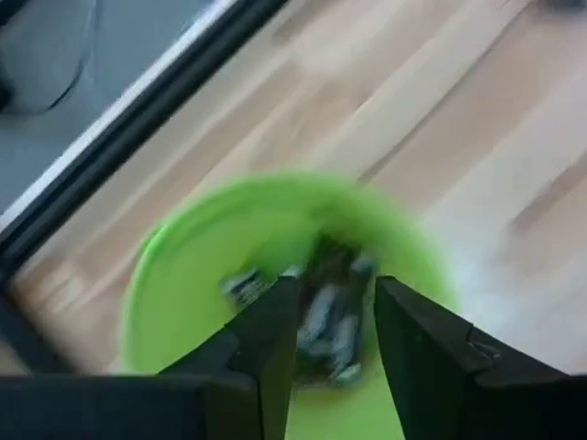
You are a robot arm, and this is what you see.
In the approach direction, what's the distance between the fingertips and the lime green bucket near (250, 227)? 11.7 centimeters
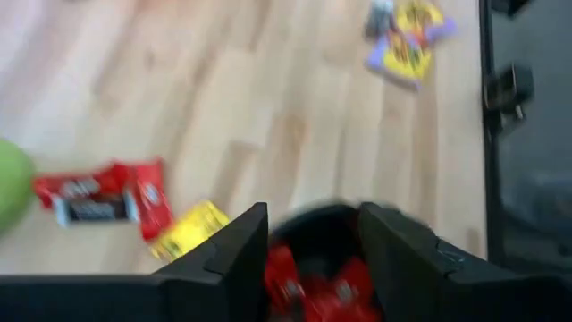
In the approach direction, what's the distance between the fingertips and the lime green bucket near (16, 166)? 16.2 centimeters
